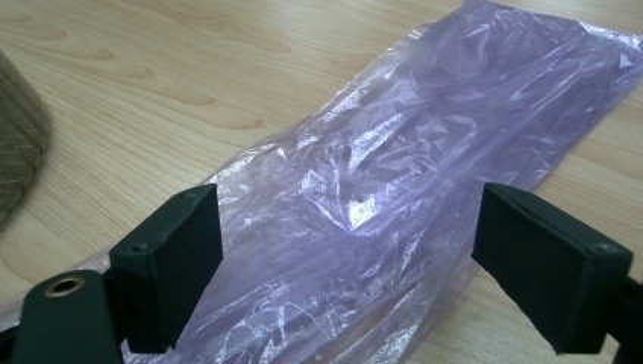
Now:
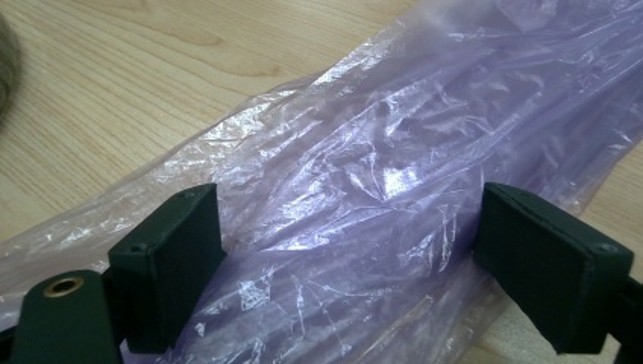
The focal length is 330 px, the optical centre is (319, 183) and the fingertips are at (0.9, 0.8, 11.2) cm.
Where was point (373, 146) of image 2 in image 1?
[339, 183]
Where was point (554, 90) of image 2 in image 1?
[484, 129]
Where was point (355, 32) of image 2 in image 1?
[324, 87]
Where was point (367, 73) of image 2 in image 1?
[335, 122]
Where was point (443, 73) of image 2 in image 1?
[395, 119]
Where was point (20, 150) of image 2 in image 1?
[52, 201]
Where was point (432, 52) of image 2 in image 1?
[386, 101]
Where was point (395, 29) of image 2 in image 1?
[356, 82]
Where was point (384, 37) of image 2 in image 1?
[348, 89]
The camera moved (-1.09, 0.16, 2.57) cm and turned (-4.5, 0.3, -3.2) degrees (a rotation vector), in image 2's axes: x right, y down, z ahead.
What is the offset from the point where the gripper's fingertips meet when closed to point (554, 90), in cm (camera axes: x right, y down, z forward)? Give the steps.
Match in image 1: (484, 129)
Lens distortion: small
Corrected for the turn = (484, 129) rotated by (4.5, -0.3, 3.2) degrees = (488, 112)
Parallax in x = 488 - 554 = -66 px
Pixels from centre = 488 - 319 = 169 px
Depth = (focal length * move right - pixels from centre * move ahead) / parallax = (330 * (-1.09) - 169 * 2.57) / (-66) = (-359.7 - 434.33) / (-66) = -794.03 / (-66) = 12.0 cm
Right of the camera = (x - centre x) * depth / focal length = (554 - 319) * 12.0 / 330 = 8.5 cm
Down from the camera = (y - centre y) * depth / focal length = (90 - 183) * 12.0 / 330 = -3.4 cm
Offset = (right, down, depth) - fingertips = (8.5, -3.4, 12.0) - (0.9, 0.8, 11.2) = (7.6, -4.2, 0.8) cm
If I closed now, would that point be between the fingertips? no
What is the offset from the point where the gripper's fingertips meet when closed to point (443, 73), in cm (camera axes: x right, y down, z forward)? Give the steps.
Match in image 1: (395, 119)
Lens distortion: small
Corrected for the turn = (395, 119) rotated by (4.5, -0.3, 3.2) degrees = (399, 96)
Parallax in x = 399 - 443 = -44 px
Pixels from centre = 399 - 319 = 80 px
Depth = (focal length * move right - pixels from centre * move ahead) / parallax = (330 * (-1.09) - 80 * 2.57) / (-44) = (-359.7 - 205.6) / (-44) = -565.3 / (-44) = 12.8 cm
Right of the camera = (x - centre x) * depth / focal length = (443 - 319) * 12.8 / 330 = 4.8 cm
Down from the camera = (y - centre y) * depth / focal length = (73 - 183) * 12.8 / 330 = -4.3 cm
Offset = (right, down, depth) - fingertips = (4.8, -4.3, 12.8) - (0.9, 0.8, 11.2) = (3.9, -5.1, 1.6) cm
If I closed now, would that point be between the fingertips? no
